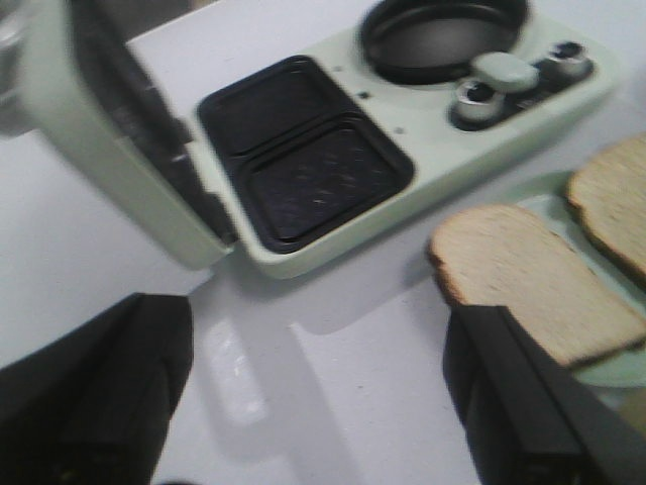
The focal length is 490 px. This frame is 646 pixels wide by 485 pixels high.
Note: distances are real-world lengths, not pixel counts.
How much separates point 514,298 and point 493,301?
0.060 ft

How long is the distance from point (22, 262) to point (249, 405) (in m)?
0.323

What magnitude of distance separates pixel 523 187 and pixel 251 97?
28.1 cm

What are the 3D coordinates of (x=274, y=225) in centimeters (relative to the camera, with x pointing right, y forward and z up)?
(-4.0, 39.7, -0.5)

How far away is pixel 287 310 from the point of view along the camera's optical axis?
1.344 ft

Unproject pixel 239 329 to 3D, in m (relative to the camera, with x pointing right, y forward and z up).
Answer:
(-0.069, 0.410, -0.091)

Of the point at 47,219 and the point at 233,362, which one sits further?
the point at 47,219

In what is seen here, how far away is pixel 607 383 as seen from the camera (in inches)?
12.21

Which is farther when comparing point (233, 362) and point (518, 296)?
point (233, 362)

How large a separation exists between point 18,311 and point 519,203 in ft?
1.562

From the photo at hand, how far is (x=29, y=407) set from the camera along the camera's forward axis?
67 mm

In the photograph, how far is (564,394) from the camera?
0.080m

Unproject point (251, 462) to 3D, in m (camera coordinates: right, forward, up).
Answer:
(-0.049, 0.341, -0.165)

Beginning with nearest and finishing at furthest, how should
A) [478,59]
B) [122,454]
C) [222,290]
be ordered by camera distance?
[122,454]
[478,59]
[222,290]

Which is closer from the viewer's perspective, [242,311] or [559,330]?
[559,330]

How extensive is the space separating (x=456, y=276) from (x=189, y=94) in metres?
0.461

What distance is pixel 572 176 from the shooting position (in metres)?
0.409

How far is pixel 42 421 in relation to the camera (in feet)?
0.224

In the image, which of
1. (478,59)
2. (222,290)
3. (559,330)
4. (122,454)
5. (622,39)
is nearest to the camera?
(122,454)

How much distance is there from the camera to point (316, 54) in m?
0.539

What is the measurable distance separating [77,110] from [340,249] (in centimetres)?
21.6

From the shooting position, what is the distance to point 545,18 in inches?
19.20

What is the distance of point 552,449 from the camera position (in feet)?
0.227
